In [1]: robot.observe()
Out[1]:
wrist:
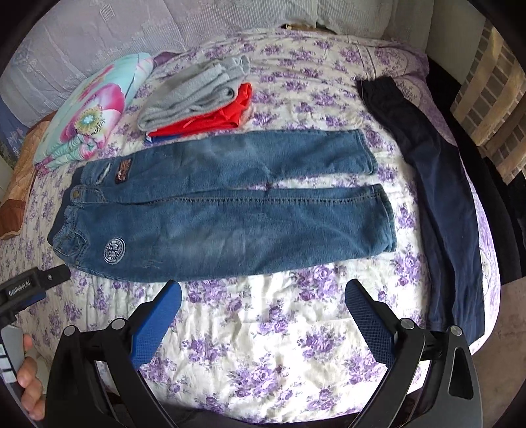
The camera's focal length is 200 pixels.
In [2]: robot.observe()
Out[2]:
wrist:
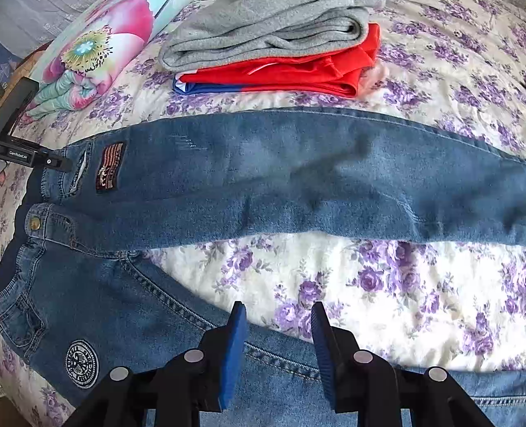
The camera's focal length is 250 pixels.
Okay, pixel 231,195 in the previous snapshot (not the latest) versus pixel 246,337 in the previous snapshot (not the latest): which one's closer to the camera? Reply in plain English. Pixel 246,337 in the previous snapshot (not the latest), I think.
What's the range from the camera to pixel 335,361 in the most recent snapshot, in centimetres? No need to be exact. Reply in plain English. Looks like 7 cm.
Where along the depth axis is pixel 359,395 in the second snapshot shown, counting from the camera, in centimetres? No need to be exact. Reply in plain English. Somewhere near 6 cm.
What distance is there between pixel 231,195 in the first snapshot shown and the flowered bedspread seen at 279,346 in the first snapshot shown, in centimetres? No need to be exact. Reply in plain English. I'd say 24 cm.
